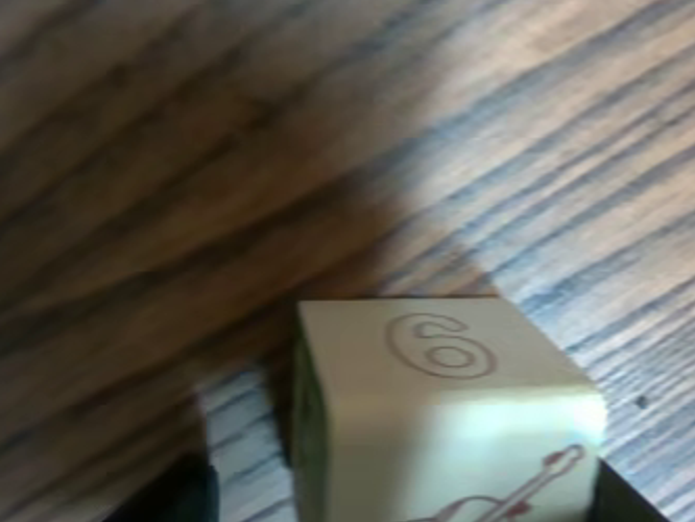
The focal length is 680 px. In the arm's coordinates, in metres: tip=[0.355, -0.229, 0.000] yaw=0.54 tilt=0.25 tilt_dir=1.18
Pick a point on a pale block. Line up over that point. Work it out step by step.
Pale block: at (449, 412)
Going straight down, the gripper lands at: (370, 488)
Offset right in the image ≈ 0.004 m
Offset up in the image ≈ 0.023 m
Image right, in the arm's axes = (cos(yaw), sin(yaw)) = (cos(0.54), sin(0.54)) = (0.858, 0.514)
Image up, in the arm's axes = (-sin(yaw), cos(yaw)) = (-0.514, 0.858)
Move = offset right × image right + offset up × image up = 0.004 × (0.858, 0.514) + 0.023 × (-0.514, 0.858) = (-0.008, 0.022) m
Goal = tip + move = (0.355, -0.229) + (-0.008, 0.022) = (0.347, -0.207) m
Length of the move = √((-0.008)² + 0.022²) = 0.023 m
Lined up already (within 0.02 m)? 0.023 ≥ 0.02, so no
